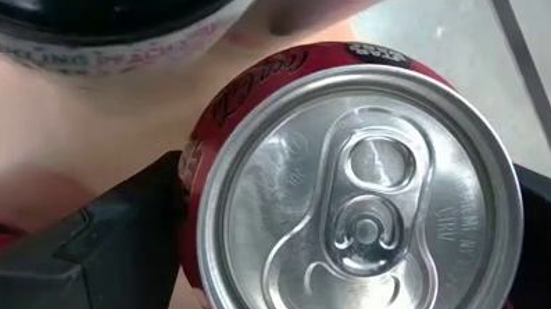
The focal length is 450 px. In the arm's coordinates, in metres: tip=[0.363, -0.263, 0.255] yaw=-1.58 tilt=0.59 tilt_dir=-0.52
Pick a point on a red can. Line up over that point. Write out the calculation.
Red can: at (351, 215)
Going straight down, the gripper lands at: (342, 175)
Gap right in the image ≈ -0.014 m
Gap up in the image ≈ -0.005 m
Image right, in the arm's axes = (cos(yaw), sin(yaw)) = (cos(-1.58), sin(-1.58)) = (-0.009, -1.000)
Image up, in the arm's axes = (-sin(yaw), cos(yaw)) = (1.000, -0.009)
Move = gap right · image right + gap up · image up = -0.014 · (-0.009, -1.000) + (-0.005) · (1.000, -0.009) = (-0.005, 0.014) m
Goal = tip + move = (0.363, -0.263) + (-0.005, 0.014) = (0.358, -0.249) m
Distance to move = √((-0.005)² + 0.014²) = 0.015 m
Lined up before moving (within 0.02 m)? 0.015 < 0.02, so yes
